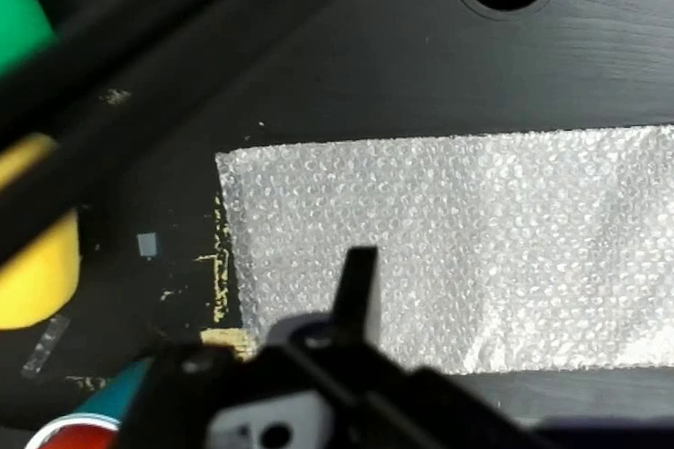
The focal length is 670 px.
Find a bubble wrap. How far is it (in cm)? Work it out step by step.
Position in the image: (435, 228)
Opposite edges: (535, 132), (549, 369)
Apparent span = √((549 − 535)² + (369 − 132)²) = 237 px
Actual span ≈ 21.4 cm
Depth = focal length × actual span / apparent span = 670 × 21.4 / 237 = 60.5 cm
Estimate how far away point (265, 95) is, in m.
0.54
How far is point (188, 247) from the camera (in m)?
0.57
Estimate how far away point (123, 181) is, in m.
0.56
